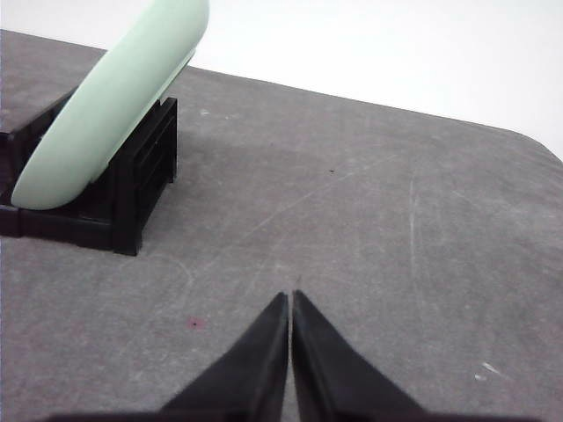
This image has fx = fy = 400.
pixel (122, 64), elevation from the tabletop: 14.1 cm
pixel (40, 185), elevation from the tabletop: 7.3 cm
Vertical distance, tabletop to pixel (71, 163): 8.8 cm
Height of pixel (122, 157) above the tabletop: 7.8 cm
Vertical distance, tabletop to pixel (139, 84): 13.0 cm
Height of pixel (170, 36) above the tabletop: 15.3 cm
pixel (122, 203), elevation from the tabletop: 4.2 cm
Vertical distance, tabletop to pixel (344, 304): 0.0 cm
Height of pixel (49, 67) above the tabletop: 0.0 cm
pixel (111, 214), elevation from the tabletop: 3.0 cm
